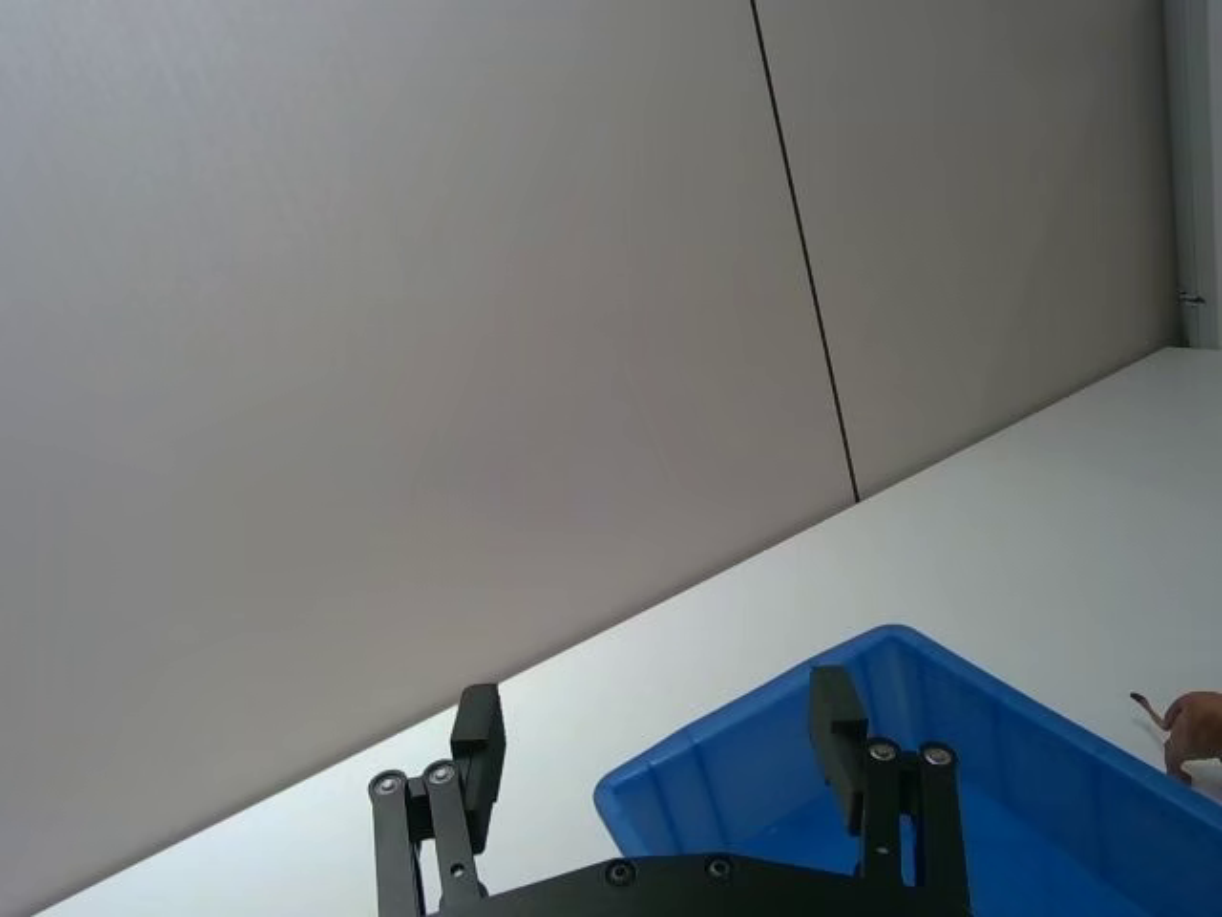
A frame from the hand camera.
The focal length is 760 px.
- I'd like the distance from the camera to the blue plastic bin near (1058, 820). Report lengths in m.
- 0.307 m
